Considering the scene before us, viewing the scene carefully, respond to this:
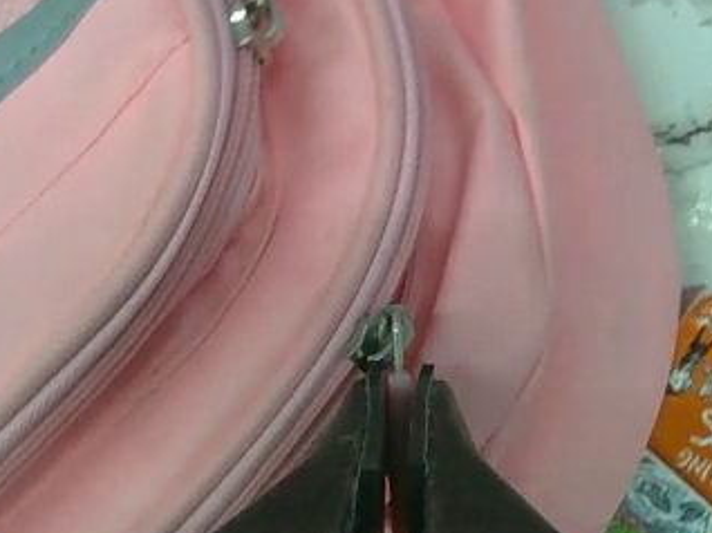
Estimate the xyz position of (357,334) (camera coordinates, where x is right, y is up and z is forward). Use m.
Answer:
(0.000, -0.012, 0.157)

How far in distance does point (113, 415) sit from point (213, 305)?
36 millimetres

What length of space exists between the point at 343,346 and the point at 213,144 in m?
0.043

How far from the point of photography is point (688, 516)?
0.702 feet

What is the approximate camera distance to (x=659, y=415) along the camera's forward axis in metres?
0.216

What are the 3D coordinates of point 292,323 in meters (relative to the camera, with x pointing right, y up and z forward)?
(-0.012, -0.011, 0.165)

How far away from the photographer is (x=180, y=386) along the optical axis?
179 mm

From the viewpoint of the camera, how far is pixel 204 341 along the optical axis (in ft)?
0.578

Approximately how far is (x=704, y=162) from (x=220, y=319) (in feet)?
0.472

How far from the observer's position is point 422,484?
9.7 cm

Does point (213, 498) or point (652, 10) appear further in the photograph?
point (652, 10)

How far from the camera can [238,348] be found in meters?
0.172

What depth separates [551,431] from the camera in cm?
18.7

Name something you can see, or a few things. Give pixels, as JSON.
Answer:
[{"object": "bag", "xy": [54, 191]}]

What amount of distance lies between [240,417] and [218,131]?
0.176ft

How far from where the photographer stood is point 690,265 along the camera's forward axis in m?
0.239

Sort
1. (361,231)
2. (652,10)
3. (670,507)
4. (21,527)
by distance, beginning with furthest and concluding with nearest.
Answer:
(652,10) → (670,507) → (21,527) → (361,231)

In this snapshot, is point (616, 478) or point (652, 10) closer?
point (616, 478)
